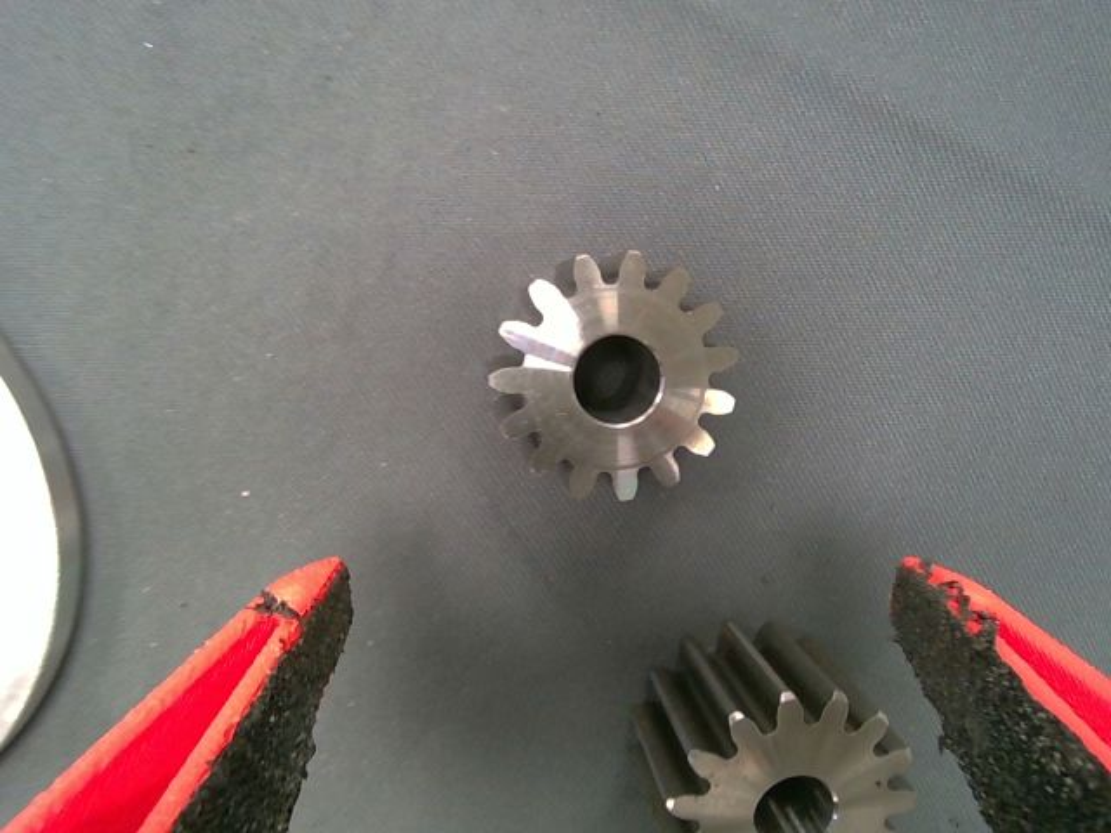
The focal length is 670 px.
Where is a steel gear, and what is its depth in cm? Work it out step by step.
Pixel: (611, 380)
Edges: (532, 282), (679, 447)
Size in the image = sqrt((679 - 532)**2 + (447 - 282)**2) = 221 px
Real size ~ 3.8 cm
Distance = focal length * real size / size in the image = 670 * 3.8 / 221 = 11.5 cm
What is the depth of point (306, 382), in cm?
13.0
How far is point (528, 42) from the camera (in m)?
0.125
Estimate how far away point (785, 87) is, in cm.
13.2
